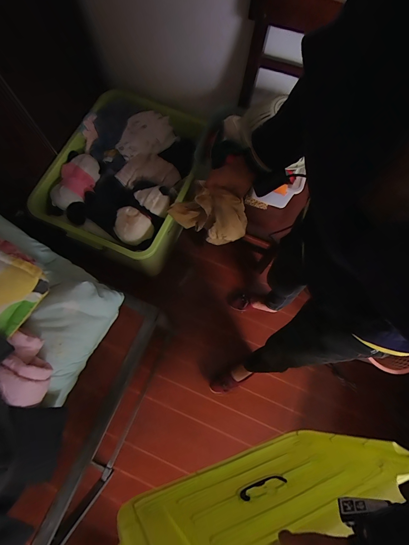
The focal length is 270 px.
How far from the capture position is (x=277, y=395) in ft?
3.781

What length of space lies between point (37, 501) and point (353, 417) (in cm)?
110.2

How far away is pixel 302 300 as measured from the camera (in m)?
1.197

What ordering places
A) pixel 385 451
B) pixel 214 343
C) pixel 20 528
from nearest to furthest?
pixel 20 528 < pixel 385 451 < pixel 214 343

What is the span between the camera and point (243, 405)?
1140mm

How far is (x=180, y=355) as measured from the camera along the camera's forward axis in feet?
3.896

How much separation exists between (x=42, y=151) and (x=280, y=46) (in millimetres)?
845

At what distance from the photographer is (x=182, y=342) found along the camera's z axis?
3.980 feet

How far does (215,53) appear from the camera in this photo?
87.5 cm

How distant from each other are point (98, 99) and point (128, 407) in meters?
1.187

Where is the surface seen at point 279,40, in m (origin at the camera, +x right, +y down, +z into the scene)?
(0.210, -0.647, 0.753)

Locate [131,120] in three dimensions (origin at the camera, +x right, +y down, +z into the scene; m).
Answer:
(-0.278, -0.576, 1.020)

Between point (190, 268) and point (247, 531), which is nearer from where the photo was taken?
point (247, 531)

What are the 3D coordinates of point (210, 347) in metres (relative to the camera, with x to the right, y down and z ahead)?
(0.027, 0.345, 1.243)

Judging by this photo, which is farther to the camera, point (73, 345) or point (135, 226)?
point (135, 226)

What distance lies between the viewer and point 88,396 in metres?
0.602

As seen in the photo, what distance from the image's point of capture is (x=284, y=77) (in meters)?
0.851

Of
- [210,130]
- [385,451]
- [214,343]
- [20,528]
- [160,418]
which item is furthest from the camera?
[214,343]

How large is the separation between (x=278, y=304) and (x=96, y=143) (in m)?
0.957

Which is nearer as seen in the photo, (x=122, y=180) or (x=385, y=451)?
(x=385, y=451)

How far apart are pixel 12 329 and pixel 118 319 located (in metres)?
0.219

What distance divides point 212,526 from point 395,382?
96.4cm

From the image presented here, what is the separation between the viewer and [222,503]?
2.004 ft
